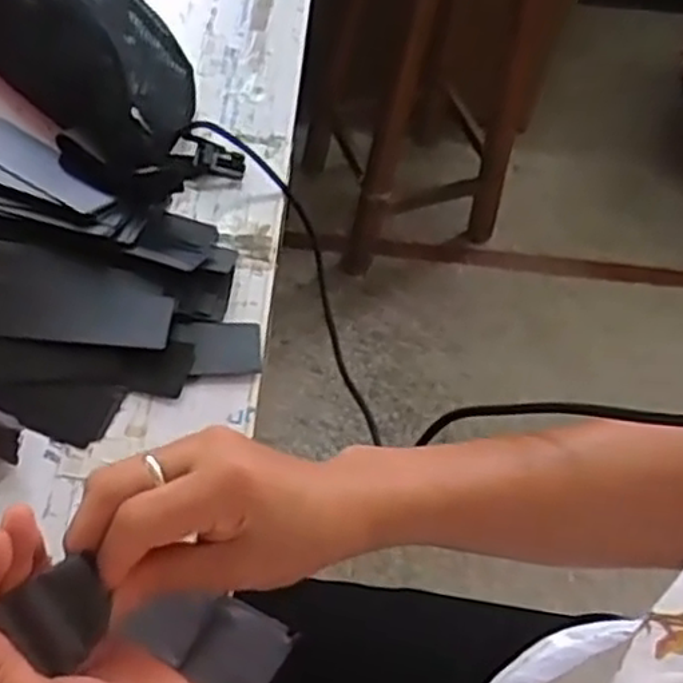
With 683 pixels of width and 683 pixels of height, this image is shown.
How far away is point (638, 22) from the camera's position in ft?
6.863

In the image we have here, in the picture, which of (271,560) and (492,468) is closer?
(271,560)

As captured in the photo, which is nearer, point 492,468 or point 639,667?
point 639,667

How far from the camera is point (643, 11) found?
2115 millimetres

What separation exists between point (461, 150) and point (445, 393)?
578 millimetres

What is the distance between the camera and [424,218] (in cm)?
166.3

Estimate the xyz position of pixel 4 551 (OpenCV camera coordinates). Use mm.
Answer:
(-129, 80, 311)

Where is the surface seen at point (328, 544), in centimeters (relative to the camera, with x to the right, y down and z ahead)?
(-0.6, 8.9, 37.2)

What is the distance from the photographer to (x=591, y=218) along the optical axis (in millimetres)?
1810

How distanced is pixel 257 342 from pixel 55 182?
19.8 centimetres

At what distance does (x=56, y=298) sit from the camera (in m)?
0.625

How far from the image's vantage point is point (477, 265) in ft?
5.622

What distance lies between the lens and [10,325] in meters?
0.612

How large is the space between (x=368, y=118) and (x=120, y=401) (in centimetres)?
122.6

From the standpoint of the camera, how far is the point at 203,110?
77.7cm

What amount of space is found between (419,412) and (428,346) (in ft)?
0.448

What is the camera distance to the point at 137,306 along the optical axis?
628mm

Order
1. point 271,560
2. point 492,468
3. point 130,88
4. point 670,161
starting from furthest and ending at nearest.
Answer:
1. point 670,161
2. point 130,88
3. point 492,468
4. point 271,560

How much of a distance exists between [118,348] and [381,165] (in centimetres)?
133.5

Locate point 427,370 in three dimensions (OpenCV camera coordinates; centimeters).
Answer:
(15.0, 5.8, 159.1)

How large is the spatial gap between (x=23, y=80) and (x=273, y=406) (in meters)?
0.824

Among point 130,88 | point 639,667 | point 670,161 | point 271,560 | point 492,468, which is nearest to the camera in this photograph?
point 639,667

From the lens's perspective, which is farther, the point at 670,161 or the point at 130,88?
the point at 670,161
